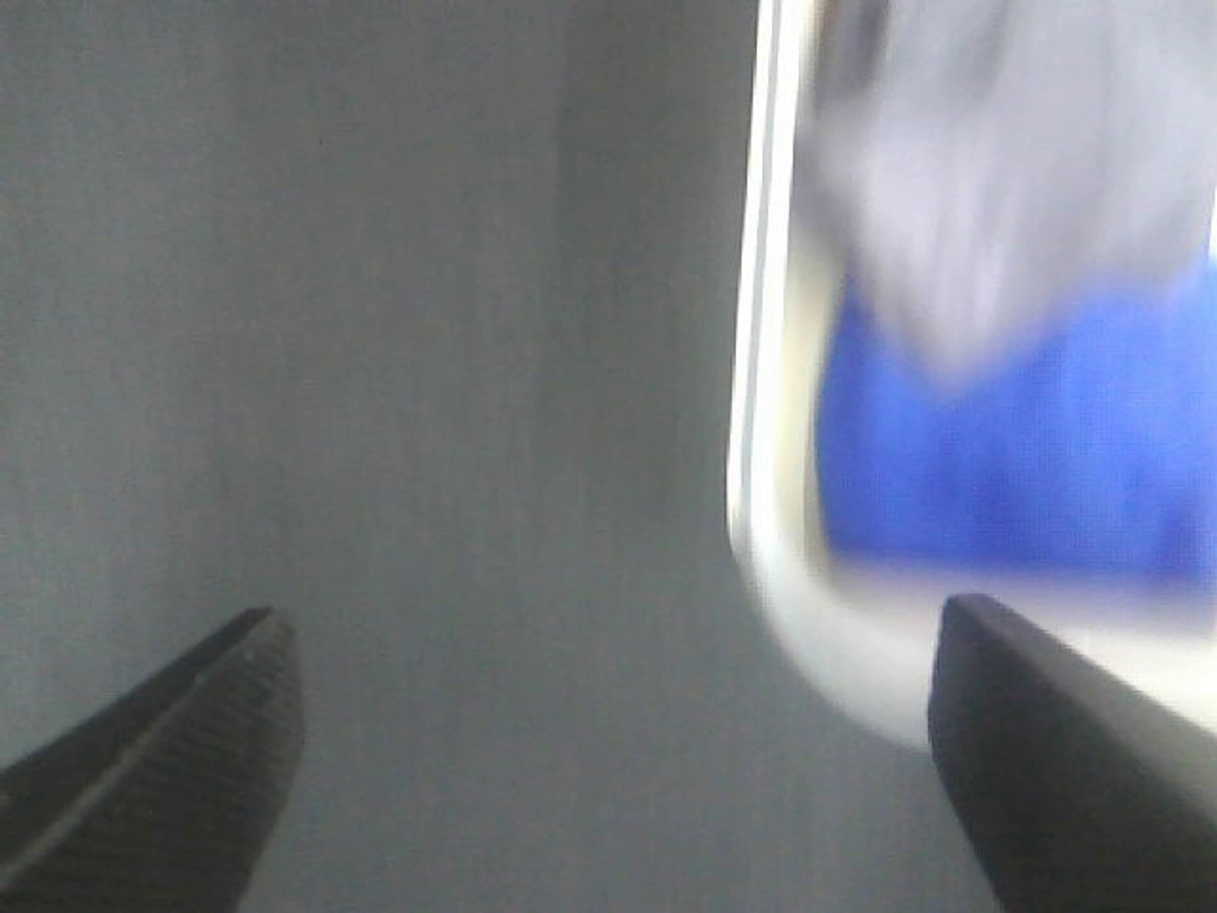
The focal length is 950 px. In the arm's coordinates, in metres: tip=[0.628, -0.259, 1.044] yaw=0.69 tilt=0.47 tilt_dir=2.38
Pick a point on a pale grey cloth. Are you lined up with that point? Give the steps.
Pale grey cloth: at (927, 118)
Going straight down, the gripper lands at: (631, 566)
Gap right in the picture ≈ 0.118 m
Gap up in the picture ≈ 0.180 m
Picture right, in the arm's axes = (cos(yaw), sin(yaw)) = (cos(0.69), sin(0.69)) = (0.771, 0.637)
Picture up, in the arm's axes = (-sin(yaw), cos(yaw)) = (-0.637, 0.771)
Move = gap right × picture right + gap up × picture up = 0.118 × (0.771, 0.637) + 0.180 × (-0.637, 0.771) = (-0.024, 0.214) m
Target = tip + move = (0.628, -0.259) + (-0.024, 0.214) = (0.604, -0.045) m
Distance to move = √((-0.024)² + 0.214²) = 0.215 m
Lined up (within 0.02 m)? 0.215 ≥ 0.02, so no
